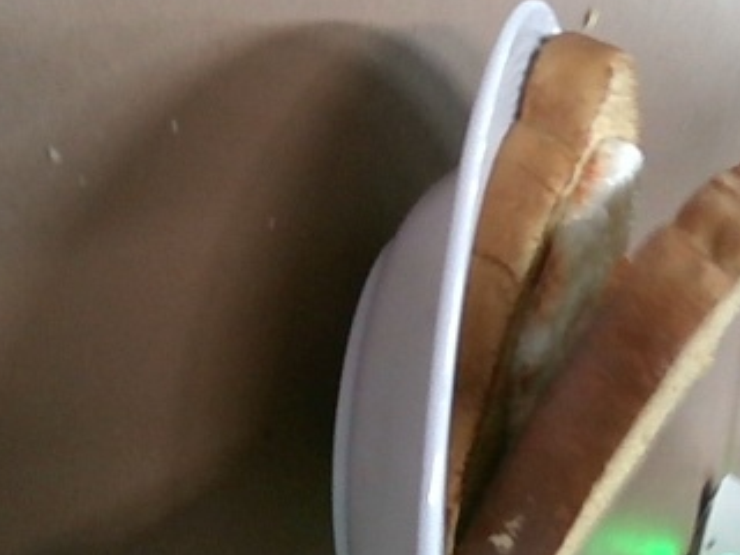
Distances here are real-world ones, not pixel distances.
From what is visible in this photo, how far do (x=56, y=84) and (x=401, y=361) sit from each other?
7.2 cm

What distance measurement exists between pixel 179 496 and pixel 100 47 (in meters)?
0.09

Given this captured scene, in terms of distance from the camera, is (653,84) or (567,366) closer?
(567,366)

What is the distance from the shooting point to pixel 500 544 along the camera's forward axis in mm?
169

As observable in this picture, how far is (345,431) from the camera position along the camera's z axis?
6.83 inches

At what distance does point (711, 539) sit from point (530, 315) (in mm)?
722

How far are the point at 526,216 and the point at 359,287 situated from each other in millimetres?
60

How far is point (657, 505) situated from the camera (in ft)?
2.10

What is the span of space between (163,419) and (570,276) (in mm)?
91

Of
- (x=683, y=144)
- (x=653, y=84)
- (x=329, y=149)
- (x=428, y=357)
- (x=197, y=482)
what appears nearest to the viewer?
(x=428, y=357)

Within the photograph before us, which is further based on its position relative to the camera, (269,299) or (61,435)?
(269,299)

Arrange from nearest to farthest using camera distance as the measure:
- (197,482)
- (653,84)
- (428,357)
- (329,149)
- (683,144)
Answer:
(428,357) → (197,482) → (329,149) → (653,84) → (683,144)

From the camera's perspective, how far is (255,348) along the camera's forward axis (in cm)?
20.1

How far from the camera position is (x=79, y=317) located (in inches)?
6.31

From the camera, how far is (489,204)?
19.0 centimetres

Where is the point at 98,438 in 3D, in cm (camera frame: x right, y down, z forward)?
(-4.8, 2.9, 16.8)

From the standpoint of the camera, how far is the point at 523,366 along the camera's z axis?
185 millimetres

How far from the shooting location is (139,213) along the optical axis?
0.17 metres

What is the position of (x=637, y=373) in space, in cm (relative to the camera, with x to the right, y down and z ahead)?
(4.9, 1.7, 15.8)

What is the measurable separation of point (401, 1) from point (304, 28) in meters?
0.04

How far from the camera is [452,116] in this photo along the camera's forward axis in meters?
0.27

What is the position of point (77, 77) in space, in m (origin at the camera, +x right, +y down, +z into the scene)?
(-0.047, -0.032, 0.153)

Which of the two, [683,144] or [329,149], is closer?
[329,149]
